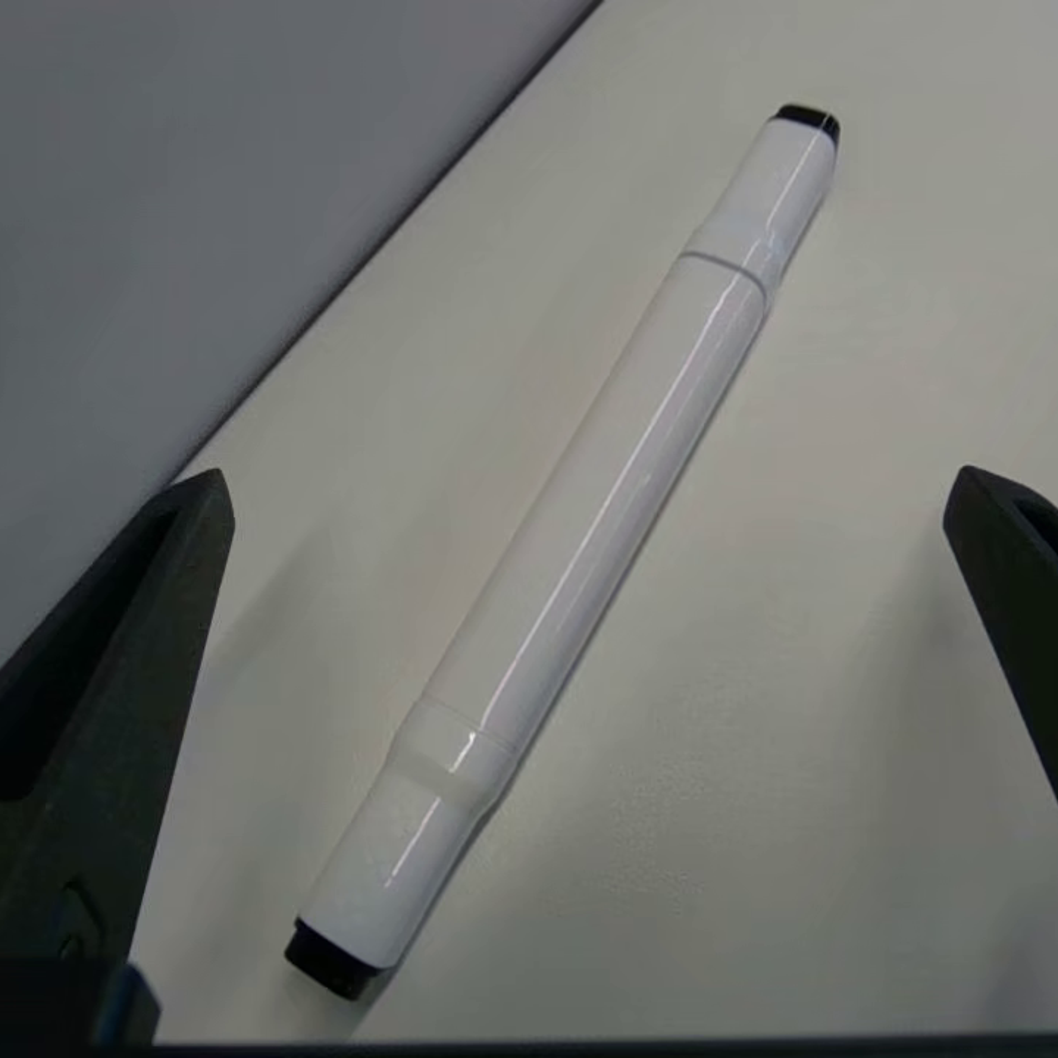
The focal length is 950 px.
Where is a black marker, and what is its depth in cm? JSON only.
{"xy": [589, 545], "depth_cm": 14.0}
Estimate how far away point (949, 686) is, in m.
0.14
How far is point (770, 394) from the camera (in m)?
0.16
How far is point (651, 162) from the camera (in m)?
0.18
